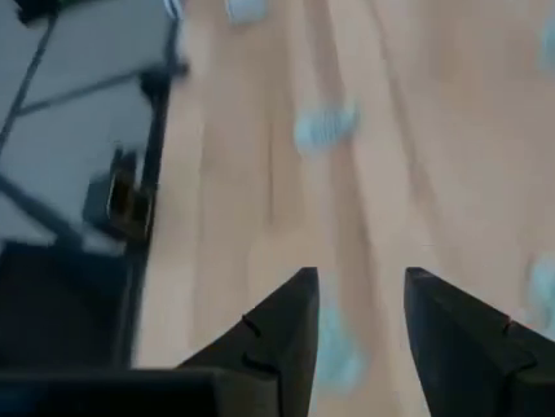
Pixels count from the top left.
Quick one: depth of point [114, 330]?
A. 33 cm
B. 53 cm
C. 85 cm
A. 33 cm

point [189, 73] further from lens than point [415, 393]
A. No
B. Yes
B. Yes

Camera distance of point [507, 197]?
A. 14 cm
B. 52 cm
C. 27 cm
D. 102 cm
C. 27 cm

